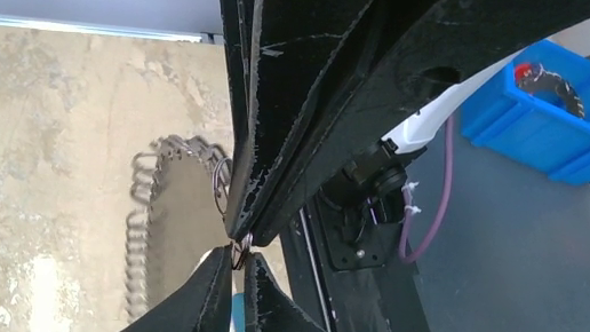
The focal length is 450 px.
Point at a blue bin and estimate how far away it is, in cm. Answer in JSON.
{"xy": [531, 128], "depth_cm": 61.1}
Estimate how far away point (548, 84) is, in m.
0.676
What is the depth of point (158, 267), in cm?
44.3
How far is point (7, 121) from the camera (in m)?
0.474
